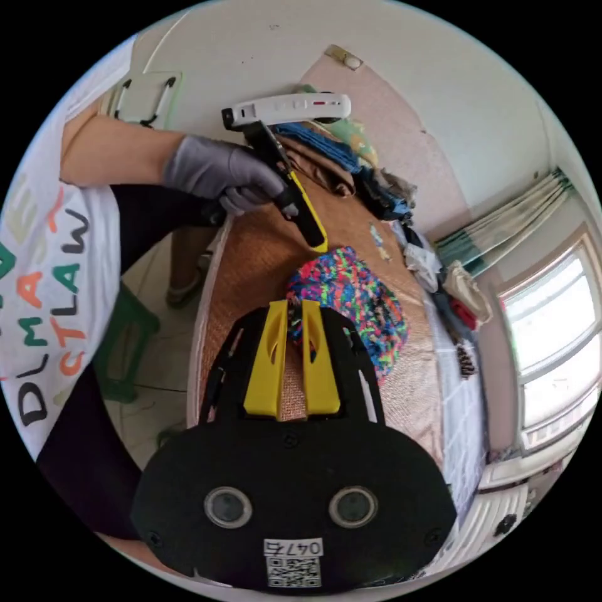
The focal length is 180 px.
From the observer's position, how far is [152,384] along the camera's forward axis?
560mm

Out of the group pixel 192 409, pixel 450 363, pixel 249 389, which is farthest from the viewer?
pixel 450 363

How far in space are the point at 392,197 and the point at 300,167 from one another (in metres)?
0.51

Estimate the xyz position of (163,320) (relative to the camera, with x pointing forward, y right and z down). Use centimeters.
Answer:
(68.9, -66.2, 6.6)

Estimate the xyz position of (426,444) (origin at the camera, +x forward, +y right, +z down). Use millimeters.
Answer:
(414, 436, 486)

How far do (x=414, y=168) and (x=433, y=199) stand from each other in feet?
1.72

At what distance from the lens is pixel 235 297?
0.868ft

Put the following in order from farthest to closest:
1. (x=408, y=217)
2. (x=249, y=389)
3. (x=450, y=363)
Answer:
(x=408, y=217) > (x=450, y=363) > (x=249, y=389)

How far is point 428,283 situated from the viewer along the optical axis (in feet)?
2.58

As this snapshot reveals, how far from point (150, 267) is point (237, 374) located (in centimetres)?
104.2

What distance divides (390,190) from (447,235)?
2.01 metres

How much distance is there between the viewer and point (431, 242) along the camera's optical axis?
1993mm

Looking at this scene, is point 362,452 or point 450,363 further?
point 450,363

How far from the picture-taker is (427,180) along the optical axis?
1256 mm

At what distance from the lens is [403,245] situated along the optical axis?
35.55 inches

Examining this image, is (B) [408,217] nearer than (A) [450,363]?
No

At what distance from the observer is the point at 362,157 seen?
2.597 ft

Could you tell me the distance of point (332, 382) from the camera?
6.9 cm

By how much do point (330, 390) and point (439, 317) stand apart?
1088 mm

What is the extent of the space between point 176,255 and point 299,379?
1.938 feet

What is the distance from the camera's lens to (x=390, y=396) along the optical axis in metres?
0.38

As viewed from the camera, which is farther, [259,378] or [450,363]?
[450,363]

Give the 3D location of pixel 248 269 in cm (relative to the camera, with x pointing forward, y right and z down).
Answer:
(29.4, -9.5, -6.4)
